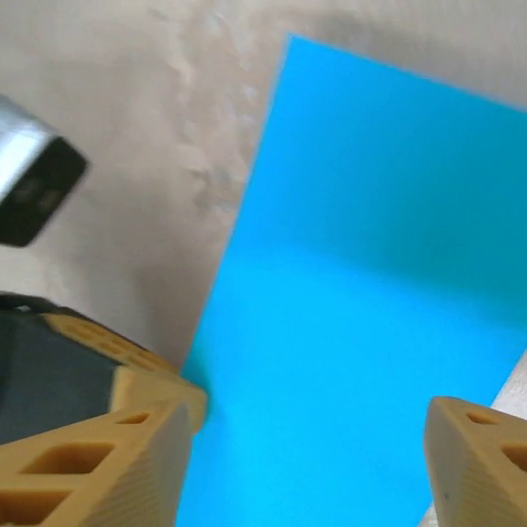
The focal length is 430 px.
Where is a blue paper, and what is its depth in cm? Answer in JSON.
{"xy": [421, 216], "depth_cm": 12.5}
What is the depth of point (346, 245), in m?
0.137
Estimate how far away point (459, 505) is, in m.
0.076
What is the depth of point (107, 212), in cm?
20.8
